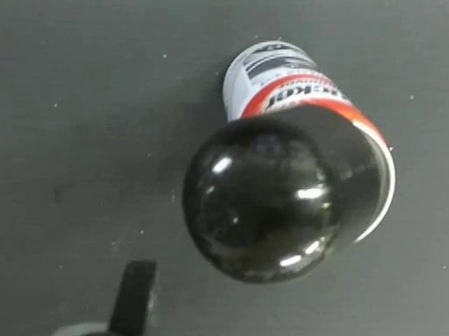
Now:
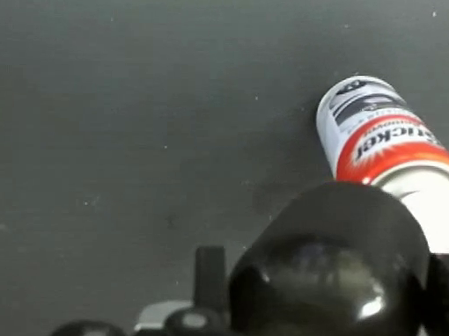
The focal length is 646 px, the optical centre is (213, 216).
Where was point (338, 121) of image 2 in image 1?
[251, 75]
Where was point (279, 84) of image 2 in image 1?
[190, 41]
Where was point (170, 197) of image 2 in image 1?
[57, 166]
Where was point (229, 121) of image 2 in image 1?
[130, 81]
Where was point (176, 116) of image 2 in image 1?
[68, 69]
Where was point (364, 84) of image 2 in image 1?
[285, 48]
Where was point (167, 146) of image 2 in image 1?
[56, 105]
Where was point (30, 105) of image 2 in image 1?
out of view
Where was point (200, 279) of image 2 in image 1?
on the gripper
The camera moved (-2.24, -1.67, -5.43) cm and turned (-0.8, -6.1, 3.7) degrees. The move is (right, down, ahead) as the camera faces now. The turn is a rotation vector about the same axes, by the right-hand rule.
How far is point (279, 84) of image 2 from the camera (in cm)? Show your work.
Match in image 1: (190, 41)
Lens distortion: small
Corrected for the turn = (190, 41) rotated by (0.8, 6.1, -3.7) degrees = (247, 31)
Shift in y = 31 - 84 = -53 px
Pixels from centre = 31 - 216 = -185 px
Depth = (focal length · move down - pixels from centre · move ahead) / shift = (646 · (-1.67) - (-185) · (-5.43)) / (-53) = (-1078.82 - 1004.55) / (-53) = -2083.37 / (-53) = 39.3 cm
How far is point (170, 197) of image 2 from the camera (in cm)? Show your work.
Match in image 1: (57, 166)
Lens distortion: small
Corrected for the turn = (57, 166) rotated by (0.8, 6.1, -3.7) degrees = (125, 166)
Shift in x = 125 - 170 = -45 px
Pixels from centre = 125 - 213 = -88 px
Depth = (focal length · move right - pixels from centre · move ahead) / shift = (646 · (-2.24) - (-88) · (-5.43)) / (-45) = (-1447.04 - 477.84) / (-45) = -1924.88 / (-45) = 42.8 cm
